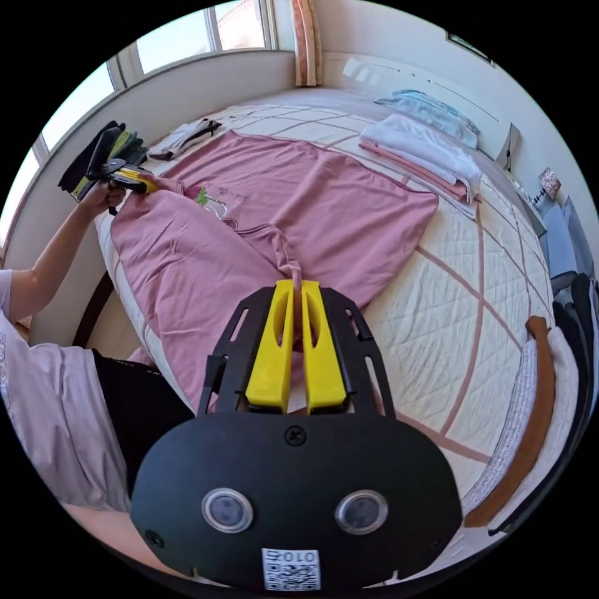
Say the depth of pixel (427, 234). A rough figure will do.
Pixel (427, 234) sits about 23 cm away.

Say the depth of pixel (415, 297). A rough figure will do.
Pixel (415, 297) sits about 19 cm away.

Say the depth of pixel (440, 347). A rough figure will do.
Pixel (440, 347) sits about 17 cm away.

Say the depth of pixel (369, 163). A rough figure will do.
Pixel (369, 163) sits about 30 cm away.

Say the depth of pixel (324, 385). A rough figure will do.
Pixel (324, 385) sits about 6 cm away.

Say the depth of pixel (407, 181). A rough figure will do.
Pixel (407, 181) sits about 28 cm away.

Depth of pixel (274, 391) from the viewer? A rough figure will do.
It's 6 cm away.

